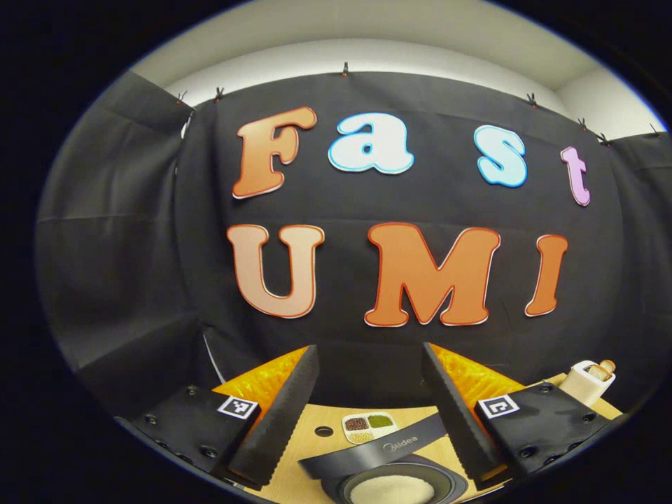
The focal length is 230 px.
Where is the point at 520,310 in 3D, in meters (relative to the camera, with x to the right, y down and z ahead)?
(0.556, 0.206, 0.488)

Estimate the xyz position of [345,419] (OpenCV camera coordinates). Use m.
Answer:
(0.005, 0.598, 0.517)

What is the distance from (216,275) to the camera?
715 mm

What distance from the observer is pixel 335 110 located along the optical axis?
55.8cm

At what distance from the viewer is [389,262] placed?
545 mm

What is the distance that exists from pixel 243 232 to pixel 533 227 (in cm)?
87.4

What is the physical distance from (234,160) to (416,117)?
0.586 meters

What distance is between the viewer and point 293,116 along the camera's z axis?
0.578 metres

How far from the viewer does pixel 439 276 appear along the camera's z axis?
0.524 meters

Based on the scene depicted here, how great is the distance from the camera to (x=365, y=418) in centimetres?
51.9

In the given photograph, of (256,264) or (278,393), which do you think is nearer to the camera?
(278,393)

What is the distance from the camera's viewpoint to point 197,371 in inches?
23.94

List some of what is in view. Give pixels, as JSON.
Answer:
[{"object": "rice cooker", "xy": [400, 463]}, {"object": "toaster", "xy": [585, 381]}]

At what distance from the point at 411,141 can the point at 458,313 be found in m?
0.557

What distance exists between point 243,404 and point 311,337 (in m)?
0.601

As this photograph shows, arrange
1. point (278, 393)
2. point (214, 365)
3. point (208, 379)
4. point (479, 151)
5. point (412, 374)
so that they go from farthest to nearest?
point (214, 365)
point (208, 379)
point (412, 374)
point (479, 151)
point (278, 393)

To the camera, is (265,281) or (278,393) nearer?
(278,393)

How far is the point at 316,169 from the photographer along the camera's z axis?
0.576 metres
